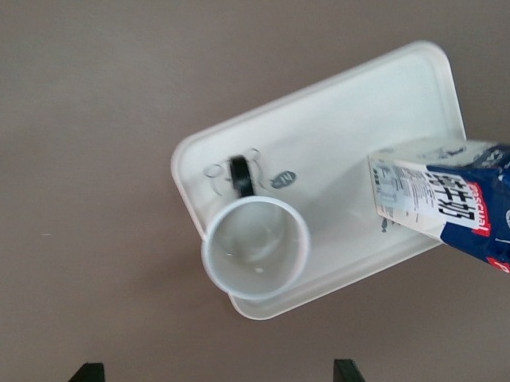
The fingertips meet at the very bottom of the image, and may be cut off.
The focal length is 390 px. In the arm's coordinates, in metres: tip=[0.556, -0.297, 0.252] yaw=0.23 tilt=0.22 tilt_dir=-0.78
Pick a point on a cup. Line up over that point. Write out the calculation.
Cup: pixel (257, 246)
Spot straight below the gripper: (207, 216)
Error right in the image ≈ 0.053 m
Error up in the image ≈ -0.036 m
Image right, in the arm's axes = (cos(yaw), sin(yaw)) = (cos(0.23), sin(0.23)) = (0.974, 0.228)
Image up, in the arm's axes = (-sin(yaw), cos(yaw)) = (-0.228, 0.974)
Move = error right * image right + error up * image up = 0.053 * (0.974, 0.228) + (-0.036) * (-0.228, 0.974) = (0.060, -0.023) m
New position = tip + move = (0.556, -0.297) + (0.060, -0.023) = (0.616, -0.320) m
Length of the move = sqrt(0.060^2 + (-0.023)^2) = 0.064 m
Lined up to begin with (within 0.02 m)? 0.064 >= 0.02, so no
